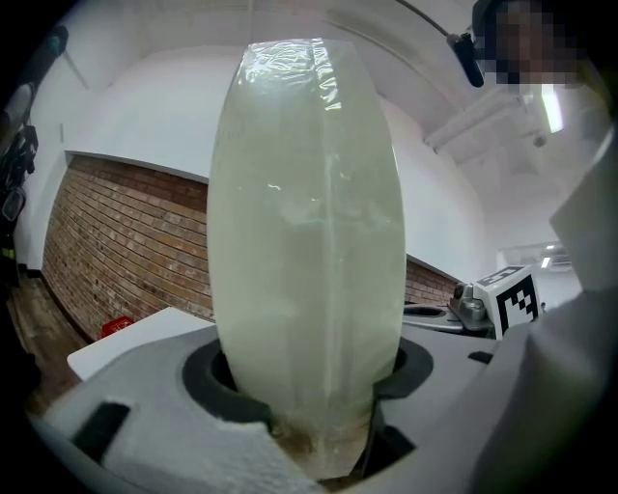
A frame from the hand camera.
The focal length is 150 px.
point (185, 170) depth (from camera): 53.8 cm
farther target (point (238, 287), point (435, 208)): point (435, 208)
estimated depth of point (407, 125): 106.5 cm
